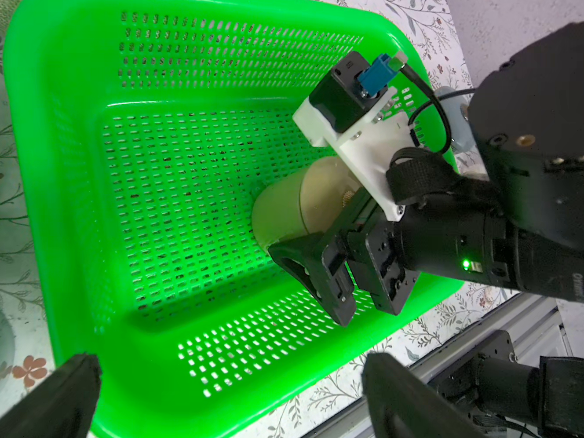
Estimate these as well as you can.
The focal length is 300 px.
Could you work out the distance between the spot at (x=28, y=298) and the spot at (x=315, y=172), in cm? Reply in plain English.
The 3D distance between the spot at (x=28, y=298) and the spot at (x=315, y=172) comes to 22.4 centimeters.
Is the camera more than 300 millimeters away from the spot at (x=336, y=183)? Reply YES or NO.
NO
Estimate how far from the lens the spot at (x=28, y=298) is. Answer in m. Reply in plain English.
Seen from the camera, the spot at (x=28, y=298) lies at a depth of 0.182 meters.
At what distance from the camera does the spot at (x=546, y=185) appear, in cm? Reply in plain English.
Seen from the camera, the spot at (x=546, y=185) lies at a depth of 11.4 centimeters.
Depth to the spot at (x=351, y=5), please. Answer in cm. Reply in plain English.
From the lens, the spot at (x=351, y=5) is about 44.4 centimeters away.
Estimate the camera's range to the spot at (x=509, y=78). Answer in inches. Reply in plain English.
Seen from the camera, the spot at (x=509, y=78) lies at a depth of 5.1 inches.
